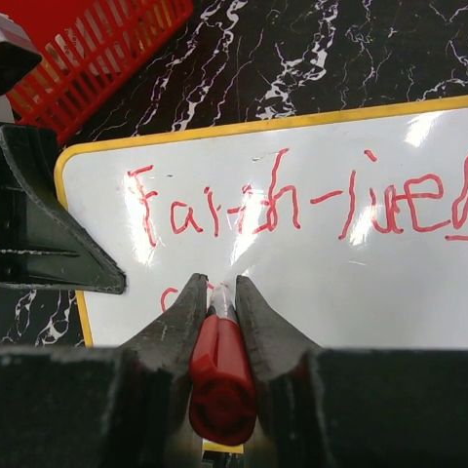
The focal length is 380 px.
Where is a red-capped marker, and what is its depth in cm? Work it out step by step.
Location: (222, 375)
Edges: (189, 361), (248, 361)
Apparent size = 248 - 189 = 59 px
Real size ~ 1.2 cm
Depth = focal length * real size / apparent size = 380 * 1.2 / 59 = 7.7 cm
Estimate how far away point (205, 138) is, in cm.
21.7
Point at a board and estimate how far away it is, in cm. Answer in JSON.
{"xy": [380, 302], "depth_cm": 21.3}
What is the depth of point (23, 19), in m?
0.377
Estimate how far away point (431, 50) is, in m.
0.406
